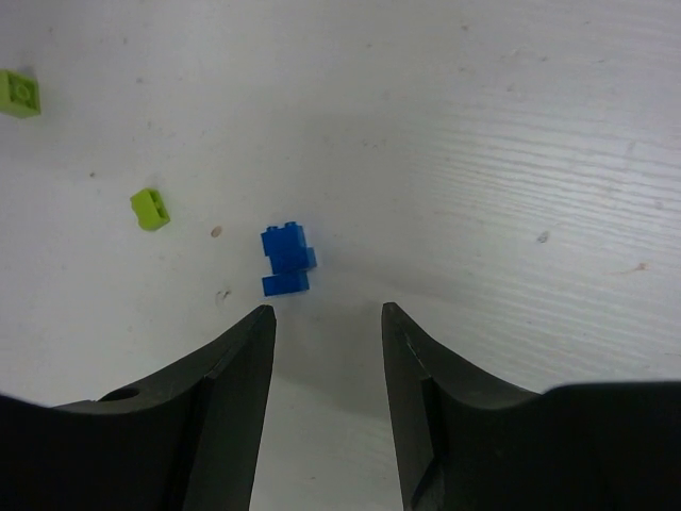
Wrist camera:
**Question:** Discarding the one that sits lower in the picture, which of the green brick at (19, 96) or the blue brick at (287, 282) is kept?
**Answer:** the green brick

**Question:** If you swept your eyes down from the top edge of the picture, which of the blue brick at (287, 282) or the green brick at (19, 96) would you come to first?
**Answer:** the green brick

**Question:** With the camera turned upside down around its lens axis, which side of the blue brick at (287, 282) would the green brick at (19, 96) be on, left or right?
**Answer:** right

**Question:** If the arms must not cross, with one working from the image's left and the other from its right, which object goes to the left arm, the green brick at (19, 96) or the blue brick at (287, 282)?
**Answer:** the green brick

